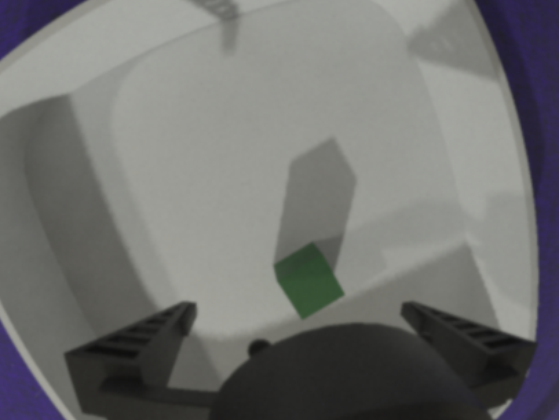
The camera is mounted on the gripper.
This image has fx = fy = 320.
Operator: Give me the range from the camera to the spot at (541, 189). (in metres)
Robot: 0.189 metres.
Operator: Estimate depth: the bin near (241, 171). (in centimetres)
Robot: 16.4 centimetres.
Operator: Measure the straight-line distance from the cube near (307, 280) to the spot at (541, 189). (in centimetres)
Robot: 20.3 centimetres.
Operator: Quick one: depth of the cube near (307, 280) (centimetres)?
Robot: 14.9 centimetres.
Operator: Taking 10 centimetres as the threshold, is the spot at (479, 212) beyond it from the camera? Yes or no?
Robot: Yes.
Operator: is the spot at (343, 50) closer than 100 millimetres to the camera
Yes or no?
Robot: No.
